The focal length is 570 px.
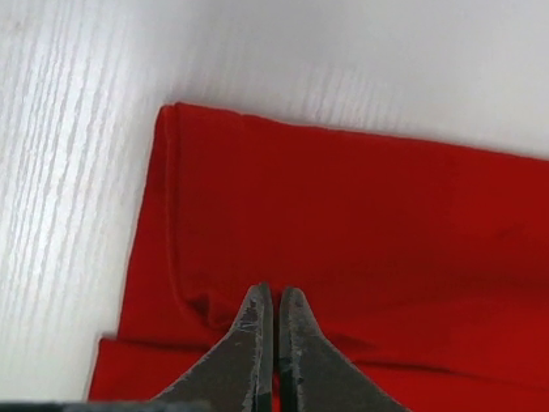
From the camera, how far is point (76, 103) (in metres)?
0.209

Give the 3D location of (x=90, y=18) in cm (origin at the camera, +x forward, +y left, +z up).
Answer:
(20.3, 6.5, 6.6)

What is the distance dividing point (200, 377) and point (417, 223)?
0.179 metres

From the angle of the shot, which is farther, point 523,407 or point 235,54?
point 523,407

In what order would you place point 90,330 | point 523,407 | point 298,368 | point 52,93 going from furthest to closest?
point 523,407, point 90,330, point 52,93, point 298,368

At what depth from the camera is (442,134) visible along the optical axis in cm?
24.1

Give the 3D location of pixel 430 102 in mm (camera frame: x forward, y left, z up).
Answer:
(237, -65, 43)

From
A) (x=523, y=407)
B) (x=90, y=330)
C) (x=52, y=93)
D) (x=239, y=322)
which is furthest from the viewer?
(x=523, y=407)

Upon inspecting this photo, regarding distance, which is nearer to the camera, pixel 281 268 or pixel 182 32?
pixel 182 32

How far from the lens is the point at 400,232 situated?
9.74 inches

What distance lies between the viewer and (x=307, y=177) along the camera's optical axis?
233 millimetres

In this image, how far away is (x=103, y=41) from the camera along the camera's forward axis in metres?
0.206

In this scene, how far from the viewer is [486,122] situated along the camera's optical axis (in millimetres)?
244

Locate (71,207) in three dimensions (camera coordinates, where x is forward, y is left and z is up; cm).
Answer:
(21.8, 7.8, -0.1)

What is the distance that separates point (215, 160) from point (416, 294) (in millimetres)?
111

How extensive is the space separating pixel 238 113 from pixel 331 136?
3.9cm

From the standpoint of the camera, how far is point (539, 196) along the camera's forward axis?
0.257 meters

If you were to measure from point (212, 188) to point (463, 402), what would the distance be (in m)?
0.168

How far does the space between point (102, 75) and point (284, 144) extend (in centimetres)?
7.3

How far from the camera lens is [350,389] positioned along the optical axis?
8.1 centimetres

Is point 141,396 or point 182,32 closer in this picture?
point 182,32

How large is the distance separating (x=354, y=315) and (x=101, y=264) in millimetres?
113

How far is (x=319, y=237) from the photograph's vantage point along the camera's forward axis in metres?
0.240
